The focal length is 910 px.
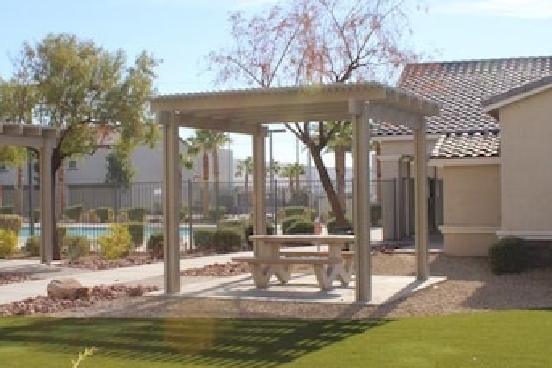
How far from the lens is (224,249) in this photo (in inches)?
988

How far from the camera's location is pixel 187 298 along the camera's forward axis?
1455cm

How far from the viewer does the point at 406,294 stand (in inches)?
557

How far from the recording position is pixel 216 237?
83.4 ft

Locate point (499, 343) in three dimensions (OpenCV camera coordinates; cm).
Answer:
(238, 169, 972)

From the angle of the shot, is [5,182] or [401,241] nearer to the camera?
[401,241]

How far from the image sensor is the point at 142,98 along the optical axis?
30950 millimetres

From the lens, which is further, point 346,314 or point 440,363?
point 346,314

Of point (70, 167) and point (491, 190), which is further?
point (70, 167)

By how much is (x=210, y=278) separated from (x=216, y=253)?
23.4 ft

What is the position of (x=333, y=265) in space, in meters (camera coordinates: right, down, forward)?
(0.94, 1.33, 14.82)

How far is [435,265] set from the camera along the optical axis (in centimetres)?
1874

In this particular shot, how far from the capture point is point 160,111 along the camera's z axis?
15038mm

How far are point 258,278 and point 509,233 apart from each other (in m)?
5.41

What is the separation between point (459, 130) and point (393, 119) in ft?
31.0

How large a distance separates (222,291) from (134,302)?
1.71 meters

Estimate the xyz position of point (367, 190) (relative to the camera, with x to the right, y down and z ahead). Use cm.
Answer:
(138, 10, 1365)

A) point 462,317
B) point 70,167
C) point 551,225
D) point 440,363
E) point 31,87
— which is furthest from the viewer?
point 70,167

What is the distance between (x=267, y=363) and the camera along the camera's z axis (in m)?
9.02

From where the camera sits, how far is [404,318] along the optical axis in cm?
1183

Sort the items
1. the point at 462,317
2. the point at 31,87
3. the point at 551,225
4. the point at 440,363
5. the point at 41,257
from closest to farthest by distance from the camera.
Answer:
the point at 440,363 < the point at 462,317 < the point at 551,225 < the point at 41,257 < the point at 31,87

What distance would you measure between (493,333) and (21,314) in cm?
684

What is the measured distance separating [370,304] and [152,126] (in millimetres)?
20434
